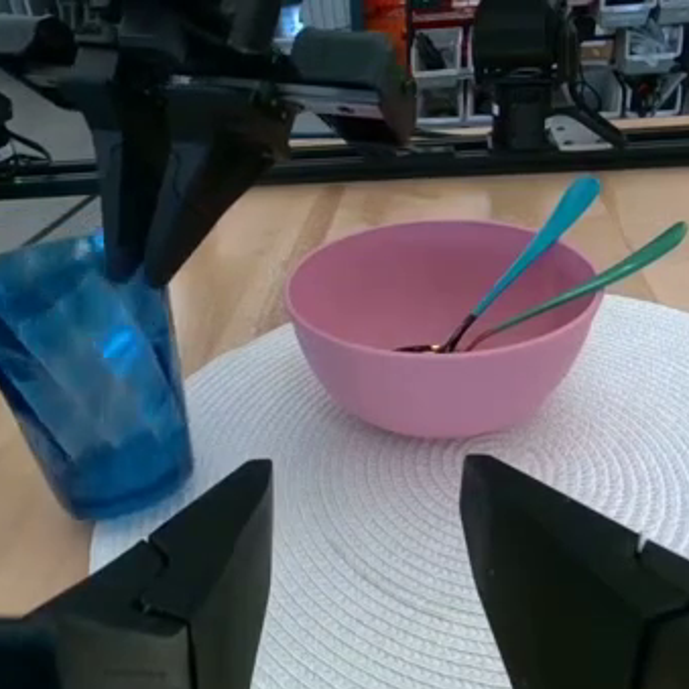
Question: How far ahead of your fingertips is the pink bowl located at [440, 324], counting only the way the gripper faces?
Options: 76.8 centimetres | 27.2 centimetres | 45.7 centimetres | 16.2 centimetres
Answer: 27.2 centimetres

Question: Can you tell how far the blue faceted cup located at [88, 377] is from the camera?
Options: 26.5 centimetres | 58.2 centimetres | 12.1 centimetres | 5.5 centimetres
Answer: 26.5 centimetres

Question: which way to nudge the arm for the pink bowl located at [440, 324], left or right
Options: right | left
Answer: right

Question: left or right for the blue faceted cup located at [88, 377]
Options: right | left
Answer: left

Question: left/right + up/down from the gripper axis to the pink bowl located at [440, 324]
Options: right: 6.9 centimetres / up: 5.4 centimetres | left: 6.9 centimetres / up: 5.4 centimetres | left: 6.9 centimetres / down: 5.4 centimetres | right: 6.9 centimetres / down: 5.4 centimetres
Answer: right: 6.9 centimetres / down: 5.4 centimetres

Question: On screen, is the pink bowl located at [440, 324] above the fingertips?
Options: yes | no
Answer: yes

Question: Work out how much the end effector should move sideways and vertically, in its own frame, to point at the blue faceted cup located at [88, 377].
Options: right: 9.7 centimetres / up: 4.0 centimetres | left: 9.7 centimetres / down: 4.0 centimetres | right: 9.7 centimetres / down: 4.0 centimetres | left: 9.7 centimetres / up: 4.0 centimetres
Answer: left: 9.7 centimetres / down: 4.0 centimetres

